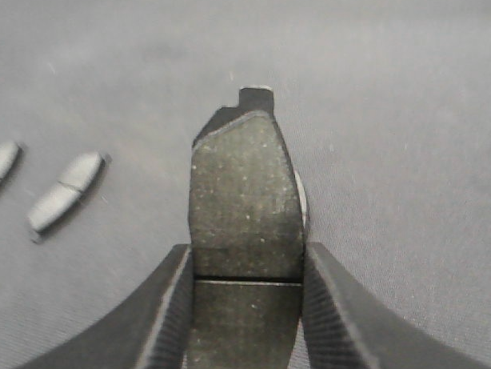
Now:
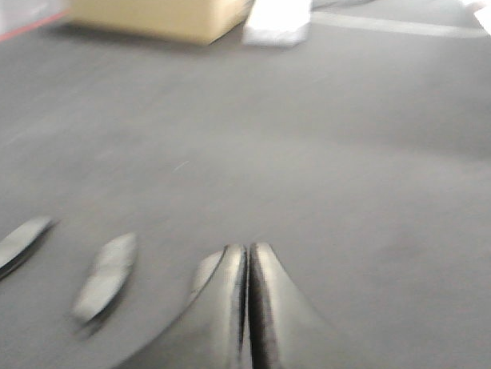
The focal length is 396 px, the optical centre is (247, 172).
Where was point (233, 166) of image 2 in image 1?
[292, 67]
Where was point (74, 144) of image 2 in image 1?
[117, 64]
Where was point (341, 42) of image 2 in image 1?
out of view
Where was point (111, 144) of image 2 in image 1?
[155, 59]
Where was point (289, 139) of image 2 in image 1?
[357, 24]
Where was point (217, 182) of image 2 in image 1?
[276, 88]
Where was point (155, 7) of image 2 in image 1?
out of view
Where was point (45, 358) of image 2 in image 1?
[126, 295]
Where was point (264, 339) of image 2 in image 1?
on the gripper
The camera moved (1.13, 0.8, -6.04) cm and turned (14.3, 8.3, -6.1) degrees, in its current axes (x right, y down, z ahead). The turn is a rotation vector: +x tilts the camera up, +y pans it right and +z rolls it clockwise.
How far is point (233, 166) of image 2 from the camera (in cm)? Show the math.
Match in image 1: (292, 67)
Lens distortion: small
Without the rotation = (292, 67) rotated by (-14.3, -8.3, 6.1) degrees = (239, 171)
Shift in x = 239 - 233 = 6 px, too small to triangulate
Depth by eye ≈ 59.5 cm
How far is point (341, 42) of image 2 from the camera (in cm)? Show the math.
Match in image 1: out of view, so can't triangulate
Depth by eye ≈ 107.9 cm
